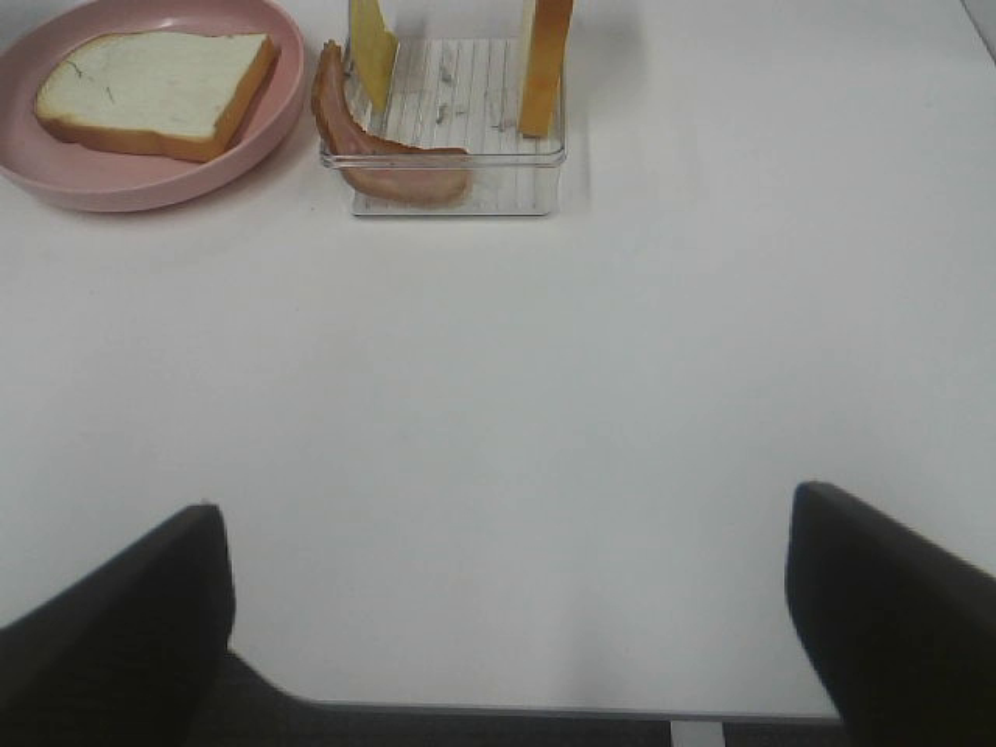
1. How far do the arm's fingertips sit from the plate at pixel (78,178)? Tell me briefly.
Around 44.1cm, I'd say.
